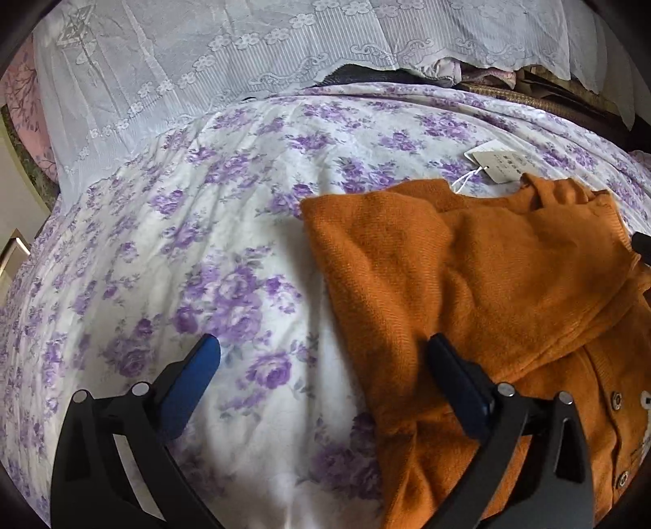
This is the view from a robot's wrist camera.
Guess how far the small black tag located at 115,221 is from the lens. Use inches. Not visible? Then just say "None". None
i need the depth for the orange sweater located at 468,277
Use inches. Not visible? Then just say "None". The depth is 5 inches.
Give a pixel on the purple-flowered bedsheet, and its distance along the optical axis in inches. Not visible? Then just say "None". 204,252, 6 inches
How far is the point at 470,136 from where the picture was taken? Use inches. Looks like 9 inches.
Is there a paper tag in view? yes
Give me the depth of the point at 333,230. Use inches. Somewhere near 5 inches.
